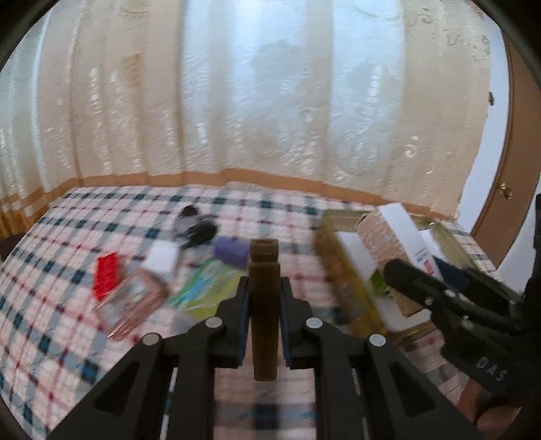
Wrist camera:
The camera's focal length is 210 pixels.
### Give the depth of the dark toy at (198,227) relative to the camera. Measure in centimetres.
About 24.3cm.

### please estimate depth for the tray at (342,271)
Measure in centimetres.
About 21.6cm.

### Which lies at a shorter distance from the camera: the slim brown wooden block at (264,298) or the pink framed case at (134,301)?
The slim brown wooden block.

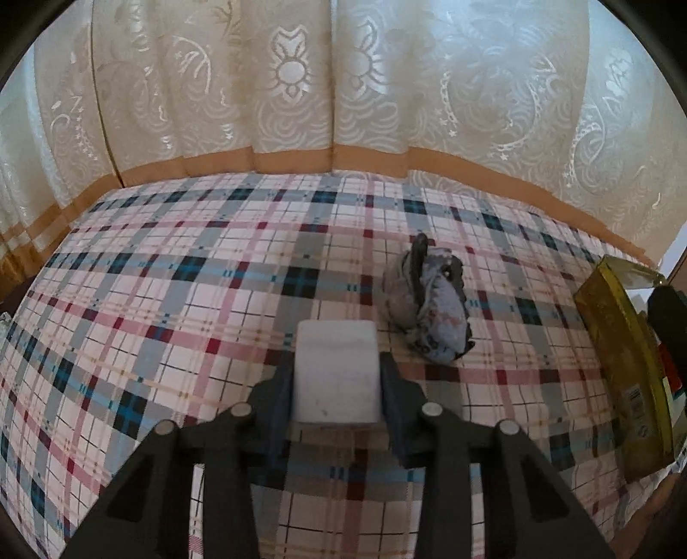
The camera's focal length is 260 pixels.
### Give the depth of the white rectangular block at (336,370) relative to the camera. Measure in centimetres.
About 10.5cm.

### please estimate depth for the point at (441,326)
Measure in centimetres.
About 11.7cm.

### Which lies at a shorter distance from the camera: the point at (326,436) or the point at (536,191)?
The point at (326,436).

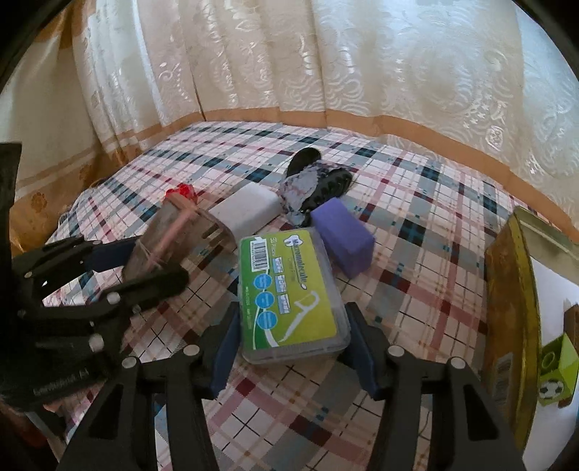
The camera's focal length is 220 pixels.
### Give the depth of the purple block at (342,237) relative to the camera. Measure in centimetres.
About 12.0cm.

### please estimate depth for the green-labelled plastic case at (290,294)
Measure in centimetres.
About 10.9cm.

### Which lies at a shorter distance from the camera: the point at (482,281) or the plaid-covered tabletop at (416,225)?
The point at (482,281).

